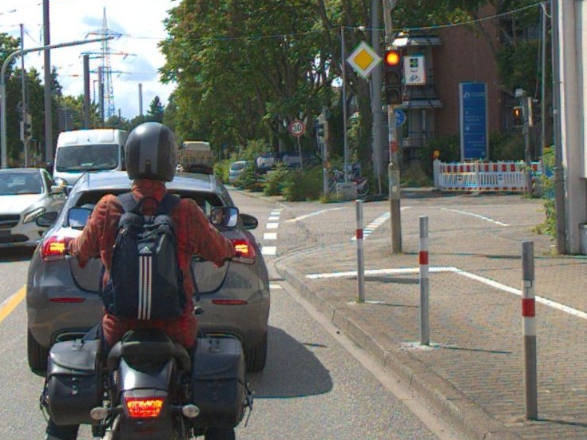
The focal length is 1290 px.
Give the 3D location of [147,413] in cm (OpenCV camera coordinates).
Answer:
(-56, 70, 494)

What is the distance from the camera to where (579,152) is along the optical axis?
18625mm

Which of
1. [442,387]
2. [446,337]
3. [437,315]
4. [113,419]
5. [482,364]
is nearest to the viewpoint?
[113,419]

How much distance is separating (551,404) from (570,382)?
29.6 inches

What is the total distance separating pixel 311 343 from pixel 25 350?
2452mm

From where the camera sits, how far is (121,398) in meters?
5.21

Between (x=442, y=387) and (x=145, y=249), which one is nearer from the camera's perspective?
(x=145, y=249)

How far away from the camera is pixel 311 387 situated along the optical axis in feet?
29.7

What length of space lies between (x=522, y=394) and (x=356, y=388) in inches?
51.5

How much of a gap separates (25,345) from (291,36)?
64746 millimetres

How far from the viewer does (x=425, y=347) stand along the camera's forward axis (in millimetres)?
10049

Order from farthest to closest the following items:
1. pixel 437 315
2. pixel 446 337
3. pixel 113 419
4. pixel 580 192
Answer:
pixel 580 192 > pixel 437 315 > pixel 446 337 > pixel 113 419

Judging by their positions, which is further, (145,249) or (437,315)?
(437,315)

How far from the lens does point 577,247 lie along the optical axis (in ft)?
61.2

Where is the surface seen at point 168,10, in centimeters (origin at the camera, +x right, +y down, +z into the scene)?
(-655, -1039, 6663)

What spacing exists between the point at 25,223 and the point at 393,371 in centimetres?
1283

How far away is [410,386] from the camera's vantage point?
9083 millimetres

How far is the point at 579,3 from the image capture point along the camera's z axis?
18491 millimetres

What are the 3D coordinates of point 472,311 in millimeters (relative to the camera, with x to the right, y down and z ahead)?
(1678, 820, 12329)

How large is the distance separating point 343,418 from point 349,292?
21.9 ft

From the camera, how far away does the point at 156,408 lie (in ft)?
16.2

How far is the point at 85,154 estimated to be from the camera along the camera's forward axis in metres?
37.5

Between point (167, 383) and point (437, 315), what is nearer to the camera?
point (167, 383)
